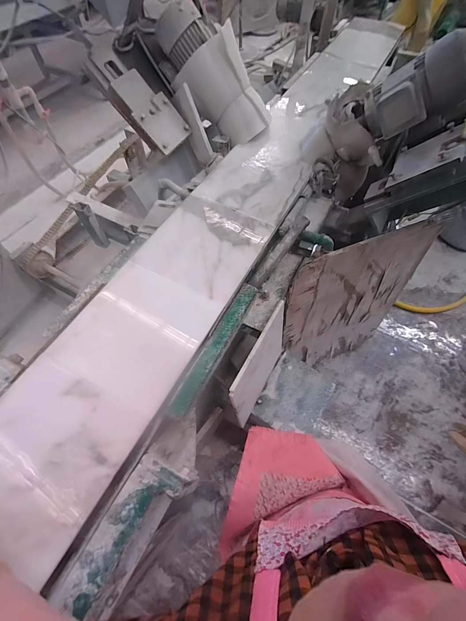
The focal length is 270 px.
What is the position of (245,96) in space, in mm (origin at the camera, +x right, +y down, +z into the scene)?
(44, -755, 966)

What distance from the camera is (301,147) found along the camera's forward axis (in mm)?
983

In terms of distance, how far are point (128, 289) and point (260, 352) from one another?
1.261ft

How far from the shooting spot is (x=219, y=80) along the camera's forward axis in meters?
0.934

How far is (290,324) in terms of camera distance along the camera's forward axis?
3.312ft

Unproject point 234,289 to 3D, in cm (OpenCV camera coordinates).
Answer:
(0.4, -5.5, 70.4)

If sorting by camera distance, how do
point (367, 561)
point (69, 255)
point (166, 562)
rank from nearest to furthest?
point (367, 561), point (166, 562), point (69, 255)

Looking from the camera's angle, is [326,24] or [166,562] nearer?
[166,562]

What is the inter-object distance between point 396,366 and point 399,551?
4.532 feet

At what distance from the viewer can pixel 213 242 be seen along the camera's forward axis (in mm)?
784

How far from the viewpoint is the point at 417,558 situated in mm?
229

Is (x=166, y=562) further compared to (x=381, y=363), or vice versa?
(x=381, y=363)

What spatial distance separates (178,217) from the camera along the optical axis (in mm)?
838

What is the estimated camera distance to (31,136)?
1800 mm

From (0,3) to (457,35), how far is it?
6.339 ft

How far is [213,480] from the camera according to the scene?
1.151 meters

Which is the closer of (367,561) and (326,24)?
(367,561)

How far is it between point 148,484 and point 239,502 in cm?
17.8

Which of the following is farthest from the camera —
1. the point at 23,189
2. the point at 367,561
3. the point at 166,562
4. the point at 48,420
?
the point at 23,189

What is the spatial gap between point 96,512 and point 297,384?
71.0 centimetres

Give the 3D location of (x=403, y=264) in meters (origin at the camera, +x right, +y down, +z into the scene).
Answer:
(0.585, -0.159, 0.942)

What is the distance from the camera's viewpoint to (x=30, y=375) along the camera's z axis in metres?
0.601

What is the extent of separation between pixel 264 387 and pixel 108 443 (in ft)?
1.759
